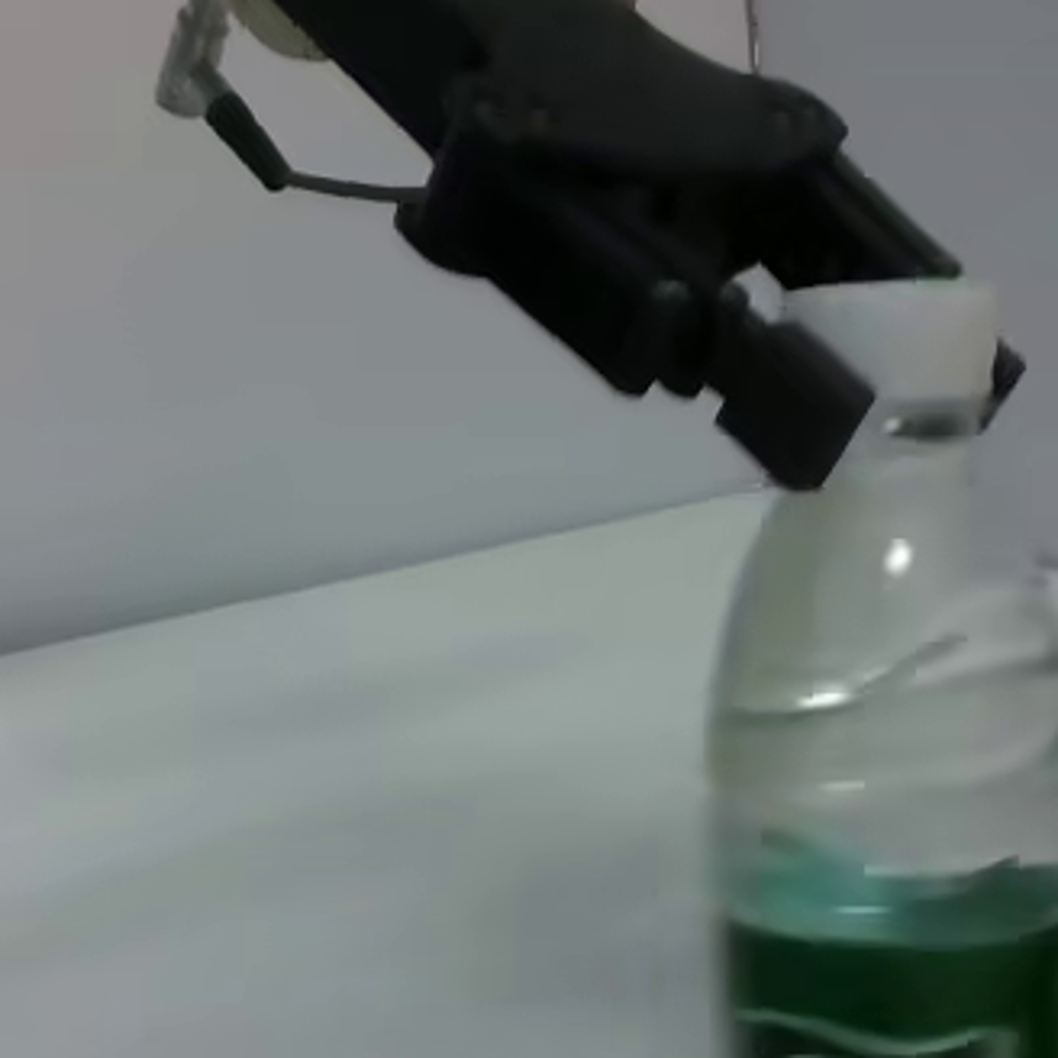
Query: Which would take more copies to span the length of a table: the white cap at (x=914, y=340) or the bottle at (x=898, y=827)?
Result: the white cap
Query: If the bottle at (x=898, y=827) rested centered on top of the white cap at (x=914, y=340), would it hide the white cap at (x=914, y=340) from a camera looking straight down?
Result: yes
Query: With y measured upward from the image's bottom edge, which of the white cap at (x=914, y=340) or the bottle at (x=898, y=827) comes first when sorting by y descending?
Result: the white cap
